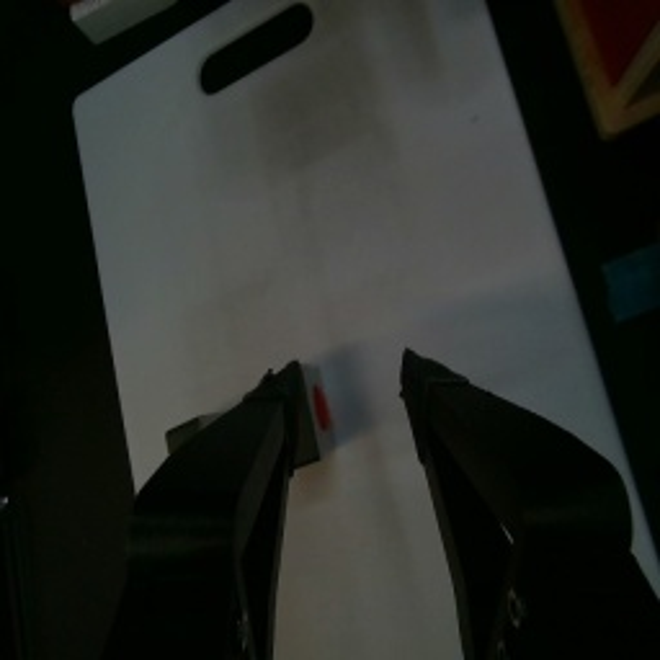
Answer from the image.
Prompt: Tell me the distance from the camera to the surface at (60, 145).
[A] 28 centimeters
[B] 3 centimeters
[C] 14 centimeters
[D] 6 centimeters
Response: [A] 28 centimeters

Prompt: If you stretched a string from the surface at (181, 101) straight to the white board near (336, 233), how long would it be?
[A] 25 centimeters
[B] 18 centimeters
[C] 9 centimeters
[D] 13 centimeters
Response: [D] 13 centimeters

Prompt: Is the white board near (336, 233) less than 30 centimeters away from where the picture was taken?
[A] No
[B] Yes
Response: [B] Yes

